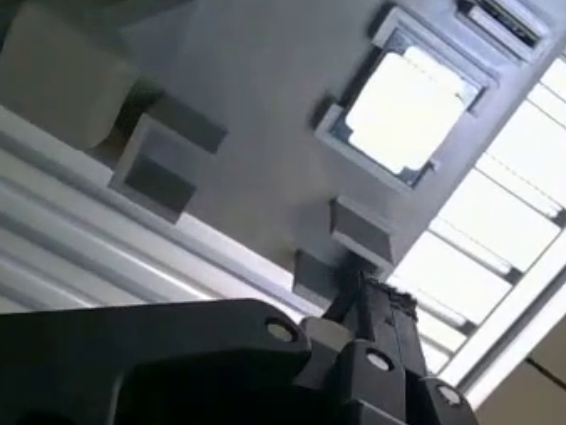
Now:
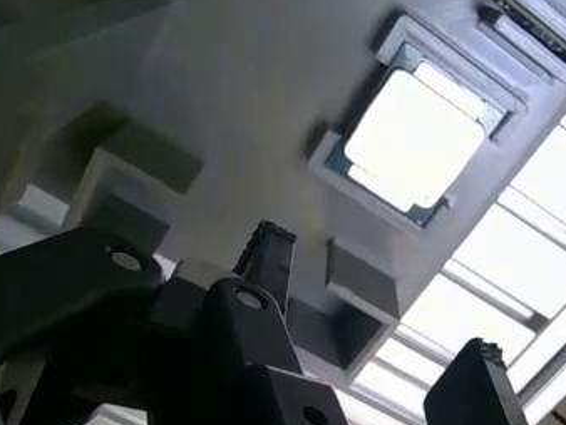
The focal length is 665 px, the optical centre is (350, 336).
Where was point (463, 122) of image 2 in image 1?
[444, 97]
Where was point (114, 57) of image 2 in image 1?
[161, 38]
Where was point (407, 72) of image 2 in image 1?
[398, 54]
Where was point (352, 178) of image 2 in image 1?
[352, 144]
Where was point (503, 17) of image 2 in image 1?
[475, 8]
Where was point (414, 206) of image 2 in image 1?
[405, 169]
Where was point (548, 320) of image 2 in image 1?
[522, 275]
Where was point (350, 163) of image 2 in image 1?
[351, 131]
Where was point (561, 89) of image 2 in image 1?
[527, 69]
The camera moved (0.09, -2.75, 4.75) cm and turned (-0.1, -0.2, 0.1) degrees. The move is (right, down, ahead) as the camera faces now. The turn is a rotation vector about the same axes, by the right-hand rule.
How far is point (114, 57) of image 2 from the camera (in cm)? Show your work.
In image 1: (161, 38)
Lens distortion: small
With the camera's turn undone = (161, 38) rotated by (0.1, 0.2, -0.1) degrees = (163, 37)
Parallax in x = 163 - 114 = 49 px
Pixels from centre = 163 - 350 = -187 px
Depth = (focal length · move right - pixels from centre · move ahead) / parallax = (665 · 0.09 - (-187) · 4.75) / 49 = (59.85 - (-888.25)) / 49 = 948.1 / 49 = 19.3 cm
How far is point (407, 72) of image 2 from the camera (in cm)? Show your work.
In image 1: (398, 54)
Lens distortion: small
With the camera's turn undone = (398, 54) rotated by (0.1, 0.2, -0.1) degrees = (400, 52)
Parallax in y = 52 - 72 = -20 px
Pixels from centre = 52 - 336 = -284 px
Depth = (focal length · move down - pixels from centre · move ahead) / parallax = (665 · (-2.75) - (-284) · 4.75) / (-20) = (-1828.75 - (-1349)) / (-20) = -479.75 / (-20) = 24.0 cm
